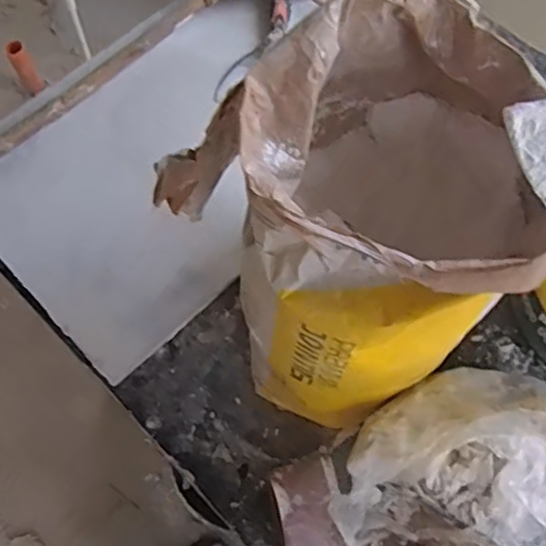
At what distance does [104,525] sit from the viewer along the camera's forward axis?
1437mm

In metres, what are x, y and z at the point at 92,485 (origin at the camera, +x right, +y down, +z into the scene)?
(-0.420, 0.494, 1.500)

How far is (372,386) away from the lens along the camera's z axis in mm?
676

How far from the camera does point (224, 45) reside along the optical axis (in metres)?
0.973

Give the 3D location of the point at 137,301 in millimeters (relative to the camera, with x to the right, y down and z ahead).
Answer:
(-168, 36, 803)

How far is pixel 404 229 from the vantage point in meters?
0.715

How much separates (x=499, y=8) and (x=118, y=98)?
133.5 cm

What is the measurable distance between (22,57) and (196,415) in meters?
1.500

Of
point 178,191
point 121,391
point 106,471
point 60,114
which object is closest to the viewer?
point 178,191

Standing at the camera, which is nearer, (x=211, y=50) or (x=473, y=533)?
(x=473, y=533)

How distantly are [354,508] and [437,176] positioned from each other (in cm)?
35.6

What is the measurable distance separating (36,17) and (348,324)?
190.6cm

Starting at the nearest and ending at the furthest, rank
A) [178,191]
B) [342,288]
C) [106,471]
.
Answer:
[342,288] < [178,191] < [106,471]

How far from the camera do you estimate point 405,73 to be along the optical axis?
0.670 metres

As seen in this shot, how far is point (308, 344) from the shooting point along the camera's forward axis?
1.999 feet

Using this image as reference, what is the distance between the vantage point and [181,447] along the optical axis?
743mm

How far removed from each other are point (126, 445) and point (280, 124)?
3.773 ft

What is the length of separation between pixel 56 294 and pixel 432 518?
511mm

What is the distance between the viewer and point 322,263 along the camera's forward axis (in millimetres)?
557

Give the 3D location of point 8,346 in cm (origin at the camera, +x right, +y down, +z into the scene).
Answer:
(-72.3, 20.2, 177.7)

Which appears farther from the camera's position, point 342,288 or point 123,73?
point 123,73

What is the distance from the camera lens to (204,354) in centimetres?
78.4

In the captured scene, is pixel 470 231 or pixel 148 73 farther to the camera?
pixel 148 73
